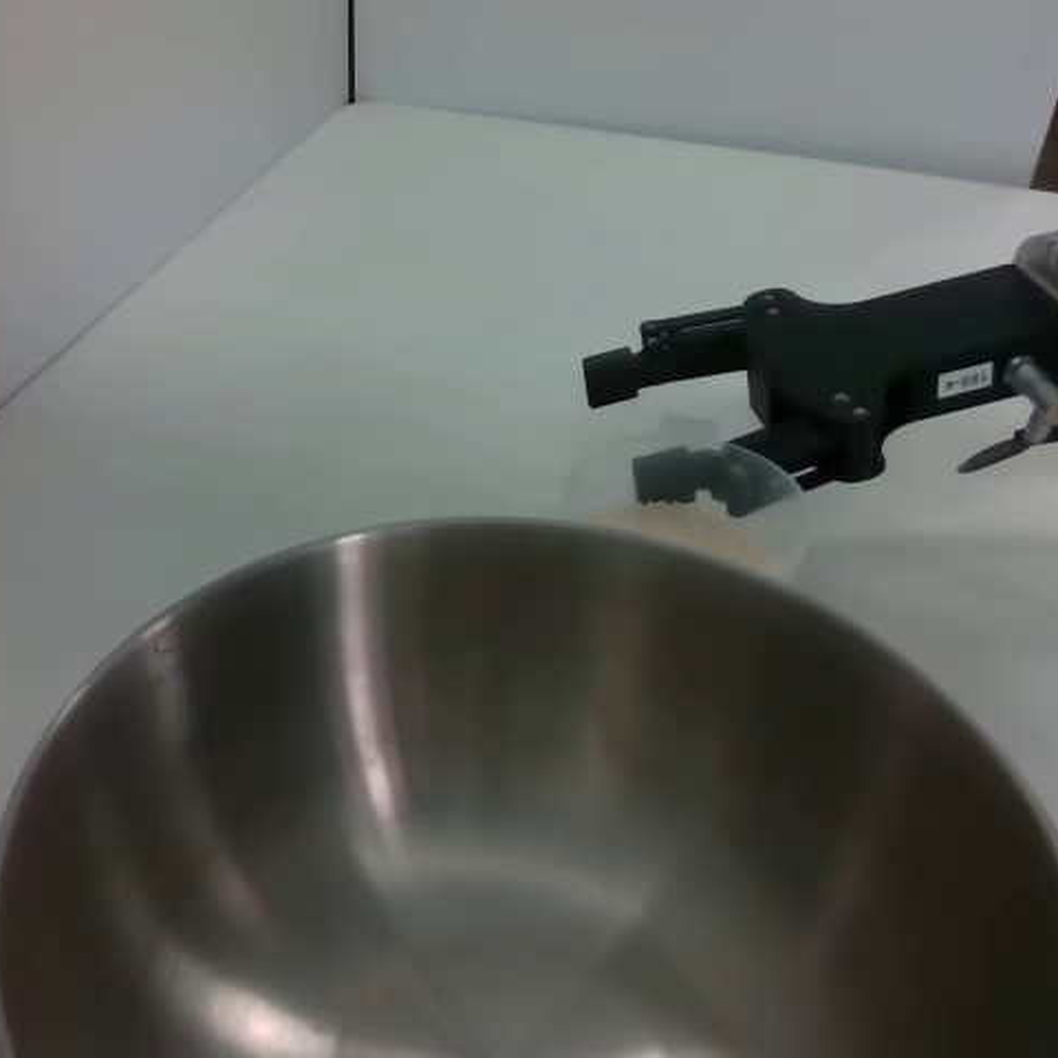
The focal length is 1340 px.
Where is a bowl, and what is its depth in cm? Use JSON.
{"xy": [536, 818], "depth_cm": 39.2}
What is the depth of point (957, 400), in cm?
42.4
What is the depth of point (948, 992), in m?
0.31
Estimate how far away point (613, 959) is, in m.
0.36
